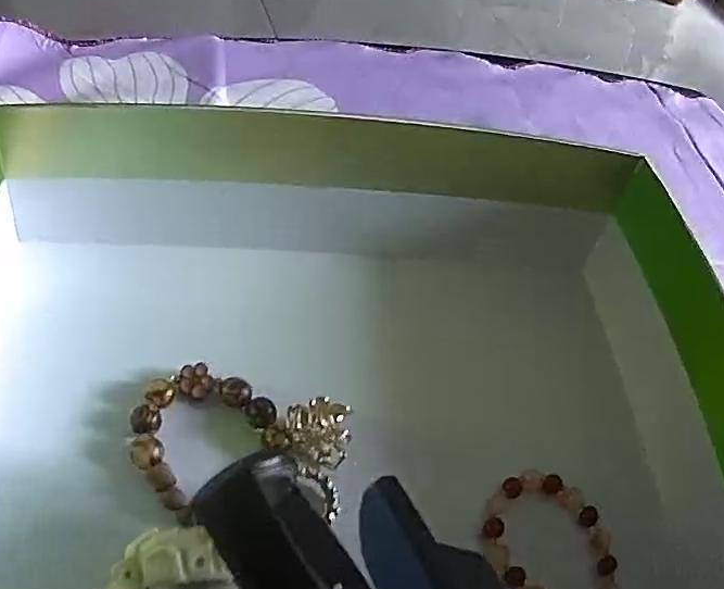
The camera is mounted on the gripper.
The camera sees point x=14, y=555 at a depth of 7.0 inches.
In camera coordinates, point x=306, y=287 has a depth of 10.9 inches.
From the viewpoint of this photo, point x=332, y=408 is 8.9 inches away.
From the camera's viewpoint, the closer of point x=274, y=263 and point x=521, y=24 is point x=274, y=263.
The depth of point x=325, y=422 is 8.7 inches.
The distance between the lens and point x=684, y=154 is 17.7 inches.
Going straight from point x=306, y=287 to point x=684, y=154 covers 13.1 inches.
